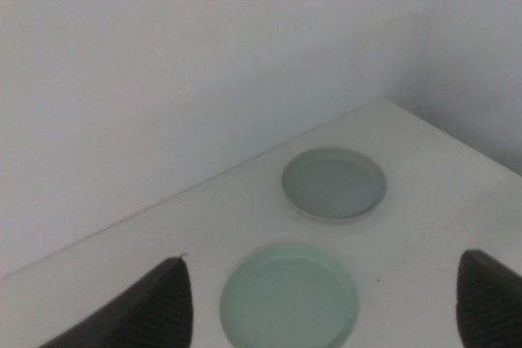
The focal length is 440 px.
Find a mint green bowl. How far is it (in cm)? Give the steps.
Position in the image: (288, 305)
Opposite edges: (221, 296), (357, 296)
Size in pixels = 357 - 221 = 136 px
Real size ≈ 18.6 cm
Distance = focal length × real size / size in pixels = 440 × 18.6 / 136 = 60.2 cm
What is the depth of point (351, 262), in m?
0.654
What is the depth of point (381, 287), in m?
0.623
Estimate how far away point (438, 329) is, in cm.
57.7
